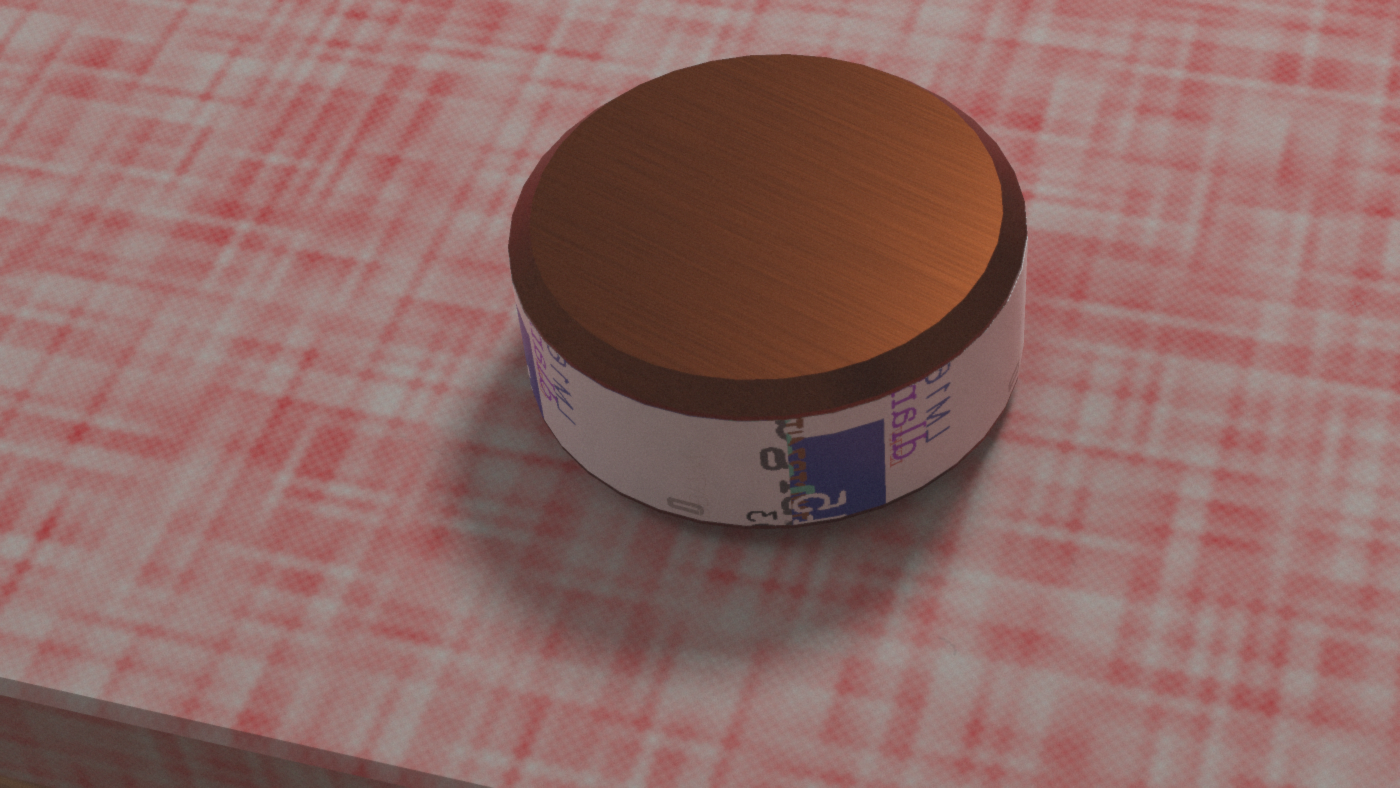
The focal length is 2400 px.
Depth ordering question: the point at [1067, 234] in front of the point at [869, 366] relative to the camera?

nope

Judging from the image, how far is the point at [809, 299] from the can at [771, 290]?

0.6 cm

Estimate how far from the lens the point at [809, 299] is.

37.6 cm

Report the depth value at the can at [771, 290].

37.8 cm

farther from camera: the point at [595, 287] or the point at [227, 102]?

the point at [227, 102]

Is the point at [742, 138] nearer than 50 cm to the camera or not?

yep

